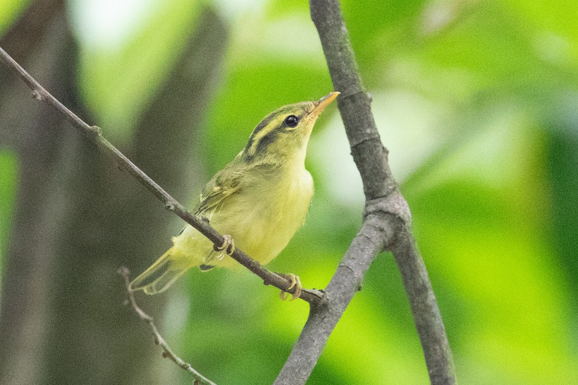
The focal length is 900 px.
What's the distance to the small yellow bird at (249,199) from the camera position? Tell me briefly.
The small yellow bird at (249,199) has a depth from the camera of 31.8 centimeters.
